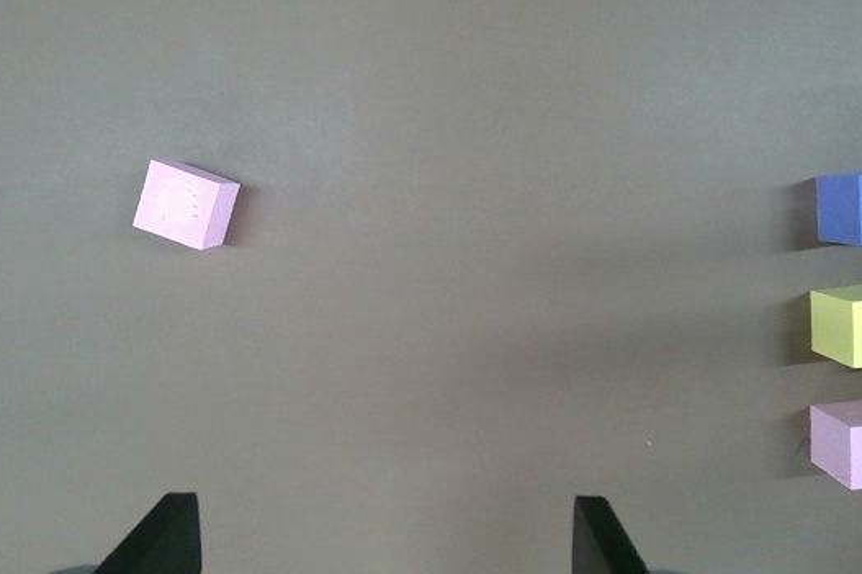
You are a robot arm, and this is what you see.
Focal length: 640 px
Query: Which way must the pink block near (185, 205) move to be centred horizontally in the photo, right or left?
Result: right
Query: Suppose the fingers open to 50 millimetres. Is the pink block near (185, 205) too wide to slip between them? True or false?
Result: true
